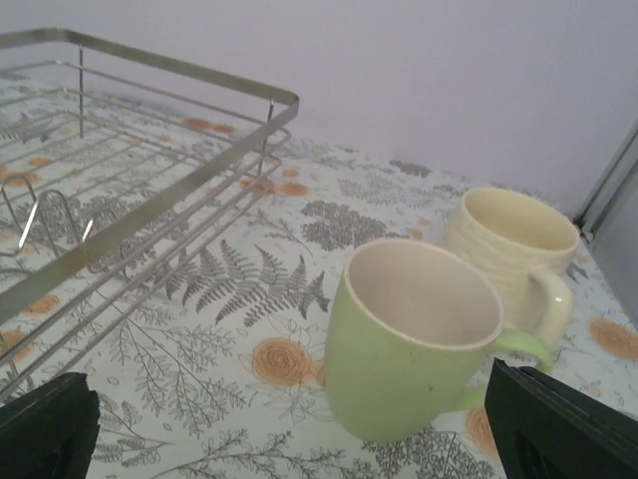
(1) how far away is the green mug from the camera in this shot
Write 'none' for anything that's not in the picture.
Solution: 189 mm.
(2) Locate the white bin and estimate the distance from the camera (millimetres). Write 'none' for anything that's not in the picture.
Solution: none
